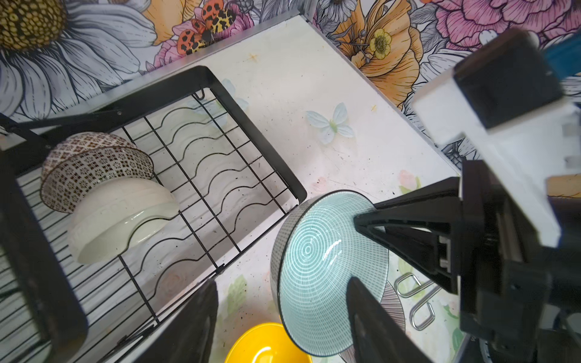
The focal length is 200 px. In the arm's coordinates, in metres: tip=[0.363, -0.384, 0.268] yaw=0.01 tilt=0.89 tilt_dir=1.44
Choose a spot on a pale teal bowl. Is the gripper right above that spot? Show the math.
Pale teal bowl: at (321, 267)
Where the gripper would land: (269, 285)
Gap right in the picture ≈ 0.054 m
Gap up in the picture ≈ 0.010 m
Picture right, in the arm's axes = (cos(yaw), sin(yaw)) = (cos(0.01), sin(0.01)) = (1.000, 0.010)
Picture up, in the arm's axes = (-sin(yaw), cos(yaw)) = (-0.010, 1.000)
Move = gap right × picture right + gap up × picture up = 0.054 × (1.000, 0.010) + 0.010 × (-0.010, 1.000) = (0.054, 0.011) m
Target = tip + move = (0.363, -0.384) + (0.054, 0.011) = (0.417, -0.373) m
Distance to move = √(0.054² + 0.011²) = 0.055 m
Lined up (within 0.02 m)? 0.055 ≥ 0.02, so no
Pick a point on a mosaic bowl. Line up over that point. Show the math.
Mosaic bowl: at (94, 169)
Where the gripper would land: (269, 285)
Gap right in the picture ≈ -0.198 m
Gap up in the picture ≈ 0.112 m
Picture right, in the arm's axes = (cos(yaw), sin(yaw)) = (cos(0.01), sin(0.01)) = (1.000, 0.010)
Picture up, in the arm's axes = (-sin(yaw), cos(yaw)) = (-0.010, 1.000)
Move = gap right × picture right + gap up × picture up = -0.198 × (1.000, 0.010) + 0.112 × (-0.010, 1.000) = (-0.199, 0.110) m
Target = tip + move = (0.363, -0.384) + (-0.199, 0.110) = (0.164, -0.274) m
Distance to move = √((-0.199)² + 0.110²) = 0.227 m
Already lined up (within 0.02 m)? 0.227 ≥ 0.02, so no
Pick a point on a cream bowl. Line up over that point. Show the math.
Cream bowl: at (119, 216)
Where the gripper would land: (269, 285)
Gap right in the picture ≈ -0.146 m
Gap up in the picture ≈ 0.057 m
Picture right, in the arm's axes = (cos(yaw), sin(yaw)) = (cos(0.01), sin(0.01)) = (1.000, 0.010)
Picture up, in the arm's axes = (-sin(yaw), cos(yaw)) = (-0.010, 1.000)
Move = gap right × picture right + gap up × picture up = -0.146 × (1.000, 0.010) + 0.057 × (-0.010, 1.000) = (-0.147, 0.056) m
Target = tip + move = (0.363, -0.384) + (-0.147, 0.056) = (0.216, -0.328) m
Distance to move = √((-0.147)² + 0.056²) = 0.157 m
Already lined up (within 0.02 m)? 0.157 ≥ 0.02, so no
